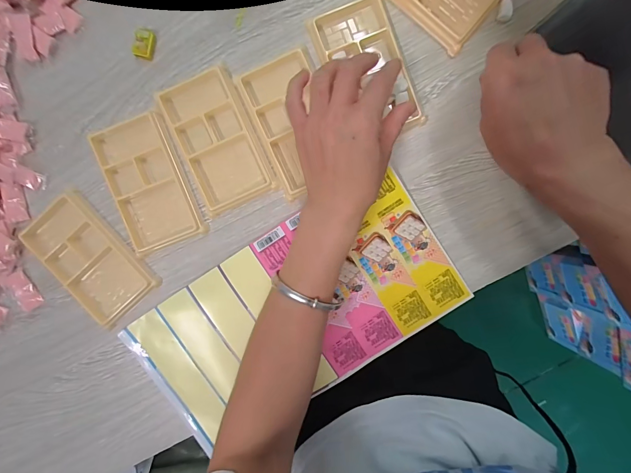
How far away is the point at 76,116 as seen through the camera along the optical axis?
34.5 centimetres

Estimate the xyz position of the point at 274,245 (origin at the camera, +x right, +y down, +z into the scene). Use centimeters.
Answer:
(-4.2, 0.9, 33.2)

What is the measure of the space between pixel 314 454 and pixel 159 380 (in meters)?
0.184

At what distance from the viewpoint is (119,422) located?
366 mm

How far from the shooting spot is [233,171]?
0.337 metres

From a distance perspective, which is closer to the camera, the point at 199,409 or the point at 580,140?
the point at 580,140

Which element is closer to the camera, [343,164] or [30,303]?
[343,164]

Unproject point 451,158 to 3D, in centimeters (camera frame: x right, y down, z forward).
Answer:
(13.9, -8.0, 33.2)

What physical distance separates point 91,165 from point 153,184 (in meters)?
0.074

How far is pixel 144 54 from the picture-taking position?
331 millimetres

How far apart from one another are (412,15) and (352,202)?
0.207 meters

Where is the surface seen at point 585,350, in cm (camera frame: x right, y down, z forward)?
(70.5, 29.7, 84.6)

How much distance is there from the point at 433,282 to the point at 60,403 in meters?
0.440

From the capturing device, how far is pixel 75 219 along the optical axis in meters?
0.341

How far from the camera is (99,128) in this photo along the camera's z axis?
0.344m

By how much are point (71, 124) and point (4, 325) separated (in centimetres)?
23.5

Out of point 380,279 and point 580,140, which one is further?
point 380,279

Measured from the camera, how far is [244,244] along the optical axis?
1.119 feet

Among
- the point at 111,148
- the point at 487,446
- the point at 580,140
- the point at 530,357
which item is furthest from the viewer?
the point at 530,357

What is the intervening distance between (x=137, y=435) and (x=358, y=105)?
411 mm

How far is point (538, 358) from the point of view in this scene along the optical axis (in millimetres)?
1035

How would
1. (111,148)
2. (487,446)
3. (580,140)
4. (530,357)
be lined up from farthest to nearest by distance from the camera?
(530,357) > (111,148) > (487,446) > (580,140)

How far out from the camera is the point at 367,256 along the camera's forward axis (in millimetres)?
334
